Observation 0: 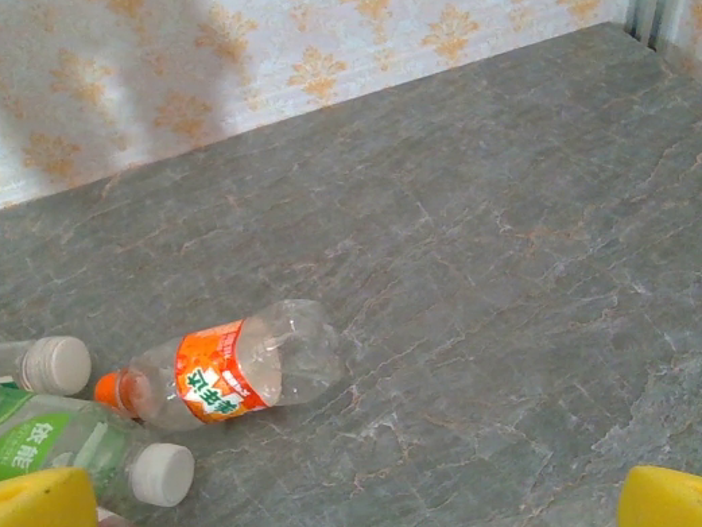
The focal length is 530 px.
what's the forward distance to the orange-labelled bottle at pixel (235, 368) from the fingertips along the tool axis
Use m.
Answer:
0.174
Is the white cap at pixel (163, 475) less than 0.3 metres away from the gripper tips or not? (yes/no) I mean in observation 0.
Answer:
Yes
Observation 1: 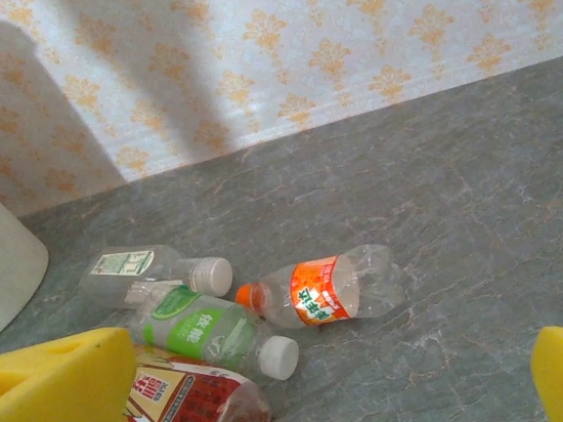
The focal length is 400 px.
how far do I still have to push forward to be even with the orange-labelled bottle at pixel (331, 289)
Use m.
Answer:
0.192
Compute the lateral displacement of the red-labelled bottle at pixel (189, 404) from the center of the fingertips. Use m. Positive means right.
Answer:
-0.100
